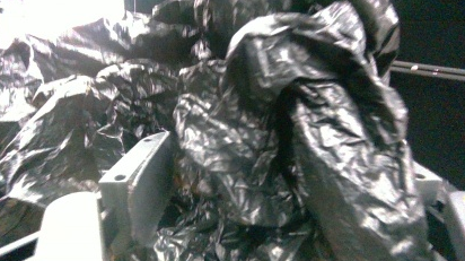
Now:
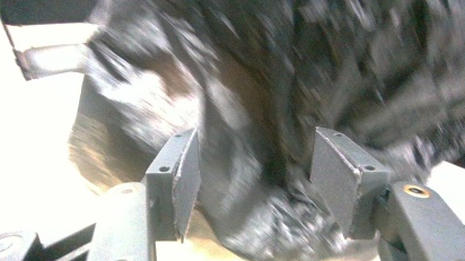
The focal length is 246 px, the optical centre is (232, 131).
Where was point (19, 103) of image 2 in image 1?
out of view
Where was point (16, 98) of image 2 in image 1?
out of view
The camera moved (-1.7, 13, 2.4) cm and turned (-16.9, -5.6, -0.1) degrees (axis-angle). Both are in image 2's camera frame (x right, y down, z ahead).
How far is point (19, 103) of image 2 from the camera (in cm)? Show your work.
Same point in image 1: out of view, so can't triangulate
Estimated depth ≈ 40.1 cm
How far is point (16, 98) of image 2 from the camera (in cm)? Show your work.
Same point in image 1: out of view, so can't triangulate
Estimated depth ≈ 41.3 cm
